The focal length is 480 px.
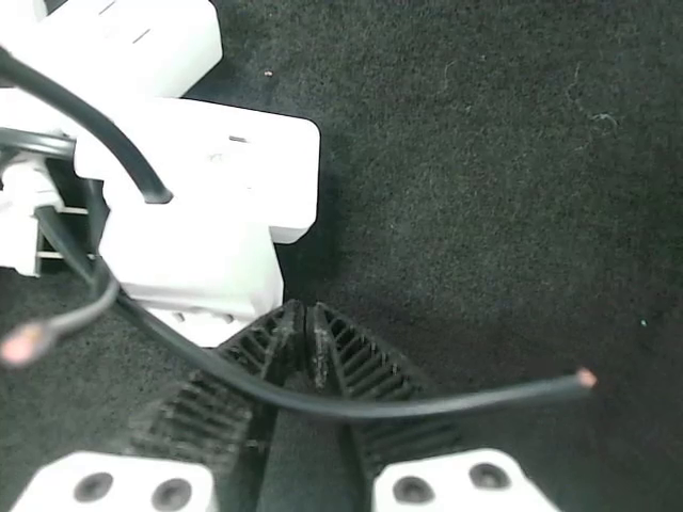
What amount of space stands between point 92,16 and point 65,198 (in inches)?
1.79

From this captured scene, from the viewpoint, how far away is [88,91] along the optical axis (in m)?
0.112

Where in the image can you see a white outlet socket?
[204,176]

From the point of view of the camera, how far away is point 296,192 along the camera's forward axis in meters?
0.114

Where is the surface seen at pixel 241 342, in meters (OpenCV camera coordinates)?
(-0.022, 0.022, 0.111)

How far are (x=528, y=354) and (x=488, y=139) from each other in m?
0.062

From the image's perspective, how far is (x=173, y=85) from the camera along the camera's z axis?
127 mm

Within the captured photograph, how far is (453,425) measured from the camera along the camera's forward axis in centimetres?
9.0

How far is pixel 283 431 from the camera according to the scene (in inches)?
5.23

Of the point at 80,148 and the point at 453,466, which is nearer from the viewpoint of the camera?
the point at 453,466

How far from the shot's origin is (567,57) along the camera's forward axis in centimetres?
14.3

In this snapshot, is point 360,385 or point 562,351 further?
point 562,351

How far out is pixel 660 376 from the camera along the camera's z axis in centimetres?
13.5

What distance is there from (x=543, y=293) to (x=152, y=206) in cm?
10.6

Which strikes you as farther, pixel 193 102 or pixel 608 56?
pixel 608 56

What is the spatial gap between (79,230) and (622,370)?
0.501ft

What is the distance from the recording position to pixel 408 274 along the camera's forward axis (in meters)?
0.137

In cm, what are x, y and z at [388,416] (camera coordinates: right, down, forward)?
(1.0, 3.0, 8.7)

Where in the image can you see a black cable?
(427,403)
